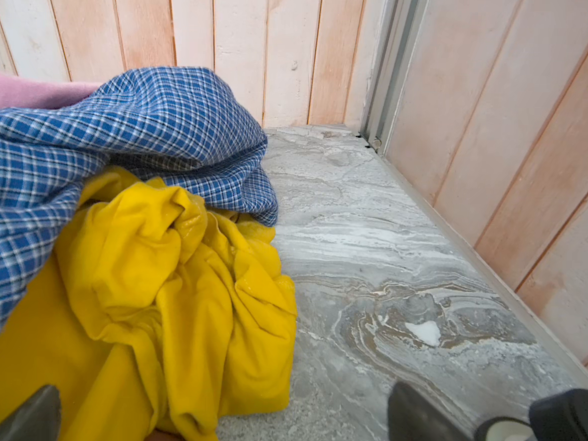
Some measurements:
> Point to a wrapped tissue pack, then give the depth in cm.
not found
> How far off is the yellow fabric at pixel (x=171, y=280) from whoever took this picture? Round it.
~15 cm
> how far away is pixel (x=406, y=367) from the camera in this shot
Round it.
~22 cm
